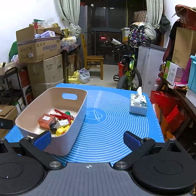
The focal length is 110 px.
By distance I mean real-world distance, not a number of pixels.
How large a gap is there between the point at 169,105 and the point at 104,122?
939 millimetres

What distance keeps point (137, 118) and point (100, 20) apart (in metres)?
3.157

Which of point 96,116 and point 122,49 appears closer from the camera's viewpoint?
point 96,116

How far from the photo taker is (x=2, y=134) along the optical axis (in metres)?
0.704

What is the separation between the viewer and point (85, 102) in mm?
463

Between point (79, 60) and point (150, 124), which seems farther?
point (79, 60)

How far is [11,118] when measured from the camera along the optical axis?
85.5 cm

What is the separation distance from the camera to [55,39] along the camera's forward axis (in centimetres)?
109.5

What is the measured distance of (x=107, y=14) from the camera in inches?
101.64

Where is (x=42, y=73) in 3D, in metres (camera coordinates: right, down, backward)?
(-0.571, -0.261, -1.055)

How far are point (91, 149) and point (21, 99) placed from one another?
1.142 metres

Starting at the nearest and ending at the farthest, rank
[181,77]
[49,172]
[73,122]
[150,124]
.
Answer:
[49,172] → [73,122] → [150,124] → [181,77]

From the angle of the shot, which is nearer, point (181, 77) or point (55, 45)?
point (181, 77)

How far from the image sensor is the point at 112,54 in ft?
10.485

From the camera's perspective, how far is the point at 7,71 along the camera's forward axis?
815mm

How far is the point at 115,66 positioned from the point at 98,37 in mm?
985

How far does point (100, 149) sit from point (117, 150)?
5.9cm

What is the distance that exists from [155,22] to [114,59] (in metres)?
1.843

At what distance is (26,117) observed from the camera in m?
0.360

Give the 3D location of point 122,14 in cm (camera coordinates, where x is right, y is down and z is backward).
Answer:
(75.3, -240.7, -253.1)

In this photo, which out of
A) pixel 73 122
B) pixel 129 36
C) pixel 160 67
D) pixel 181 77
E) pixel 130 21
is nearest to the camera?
pixel 73 122

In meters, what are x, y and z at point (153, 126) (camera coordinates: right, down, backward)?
(0.272, 0.131, -0.486)

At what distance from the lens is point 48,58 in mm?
1065
